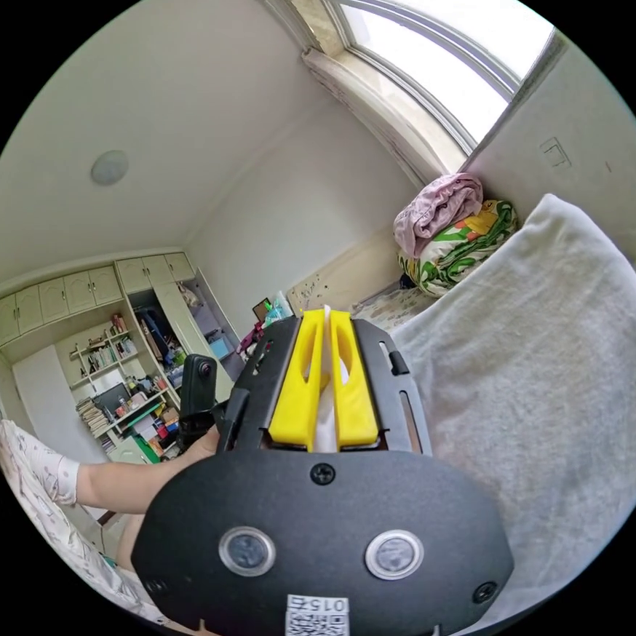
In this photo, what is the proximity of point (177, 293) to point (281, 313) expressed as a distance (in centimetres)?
203.8

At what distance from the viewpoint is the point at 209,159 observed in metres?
2.005

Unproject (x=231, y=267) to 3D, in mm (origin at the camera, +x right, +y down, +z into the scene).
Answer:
(-1436, -832, 3180)

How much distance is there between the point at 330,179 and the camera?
2.222m

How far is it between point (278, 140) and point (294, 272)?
78.02 inches

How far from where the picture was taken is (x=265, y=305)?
9.964ft

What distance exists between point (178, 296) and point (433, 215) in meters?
3.756

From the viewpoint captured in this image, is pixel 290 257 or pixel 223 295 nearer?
pixel 290 257

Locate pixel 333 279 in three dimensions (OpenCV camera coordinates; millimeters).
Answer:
(197, -501, 2597)

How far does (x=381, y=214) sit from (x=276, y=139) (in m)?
1.896

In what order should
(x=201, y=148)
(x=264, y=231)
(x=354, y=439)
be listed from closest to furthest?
(x=354, y=439) < (x=201, y=148) < (x=264, y=231)

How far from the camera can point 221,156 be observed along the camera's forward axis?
2090 millimetres

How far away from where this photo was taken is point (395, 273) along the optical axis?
7.401 ft

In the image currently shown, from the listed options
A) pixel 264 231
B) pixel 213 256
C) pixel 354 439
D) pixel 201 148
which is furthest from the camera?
pixel 213 256

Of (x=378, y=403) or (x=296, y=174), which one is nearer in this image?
(x=378, y=403)

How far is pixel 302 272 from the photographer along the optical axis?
108.14 inches

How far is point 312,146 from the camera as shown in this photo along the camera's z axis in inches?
84.46

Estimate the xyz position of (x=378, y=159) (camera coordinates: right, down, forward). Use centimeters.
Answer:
(69.5, -187.2, 191.7)

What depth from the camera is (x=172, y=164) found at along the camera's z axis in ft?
5.608

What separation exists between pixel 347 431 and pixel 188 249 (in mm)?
4479

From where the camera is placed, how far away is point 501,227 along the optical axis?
76.4 centimetres

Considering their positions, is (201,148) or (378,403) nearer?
(378,403)

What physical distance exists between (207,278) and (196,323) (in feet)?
2.806
